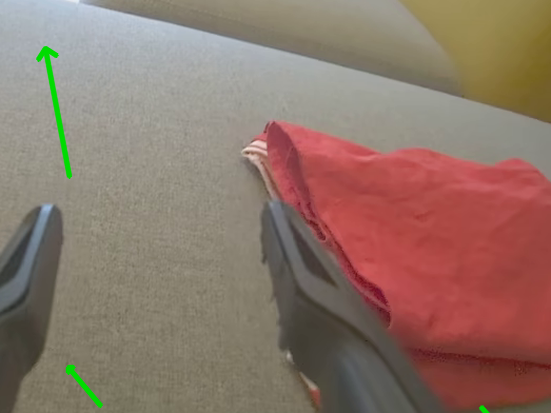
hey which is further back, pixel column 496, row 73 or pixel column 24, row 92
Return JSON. {"result": "pixel column 496, row 73"}
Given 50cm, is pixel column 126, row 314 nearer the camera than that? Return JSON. {"result": true}
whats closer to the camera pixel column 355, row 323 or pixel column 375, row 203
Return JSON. {"result": "pixel column 355, row 323"}
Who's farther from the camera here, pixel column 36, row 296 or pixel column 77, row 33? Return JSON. {"result": "pixel column 77, row 33"}
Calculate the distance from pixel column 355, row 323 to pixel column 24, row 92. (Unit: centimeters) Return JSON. {"result_cm": 28.7}
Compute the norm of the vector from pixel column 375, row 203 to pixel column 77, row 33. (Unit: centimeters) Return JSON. {"result_cm": 26.8}
